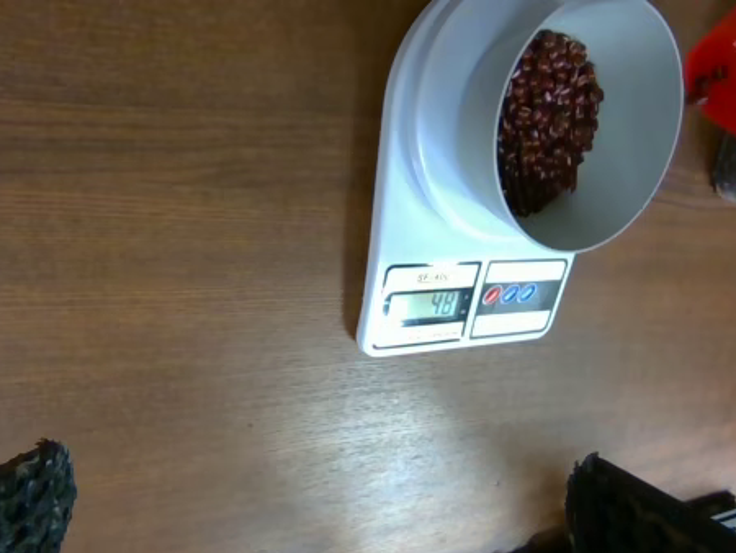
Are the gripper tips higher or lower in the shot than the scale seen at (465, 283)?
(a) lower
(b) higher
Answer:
a
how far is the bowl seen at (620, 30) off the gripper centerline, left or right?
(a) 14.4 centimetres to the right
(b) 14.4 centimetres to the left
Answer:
a
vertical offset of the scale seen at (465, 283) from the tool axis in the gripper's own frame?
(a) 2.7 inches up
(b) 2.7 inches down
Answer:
b
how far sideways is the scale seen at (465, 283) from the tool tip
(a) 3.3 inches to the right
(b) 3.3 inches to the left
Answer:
a
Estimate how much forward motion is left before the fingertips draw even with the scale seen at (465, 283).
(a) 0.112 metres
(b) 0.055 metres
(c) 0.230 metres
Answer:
c
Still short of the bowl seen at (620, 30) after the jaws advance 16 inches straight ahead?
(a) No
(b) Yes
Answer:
a
